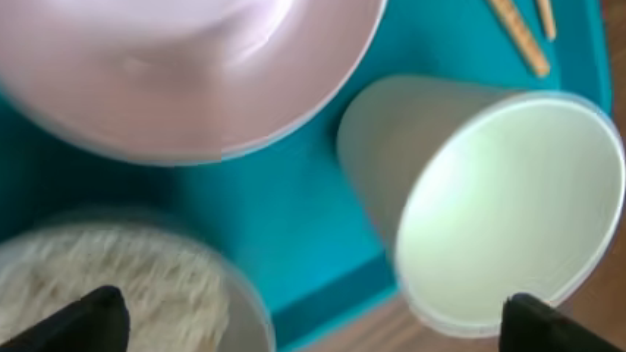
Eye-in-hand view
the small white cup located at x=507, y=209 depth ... 17 centimetres
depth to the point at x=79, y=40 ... 15 centimetres
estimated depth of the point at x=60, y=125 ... 13 centimetres
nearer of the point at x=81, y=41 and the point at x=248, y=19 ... the point at x=81, y=41
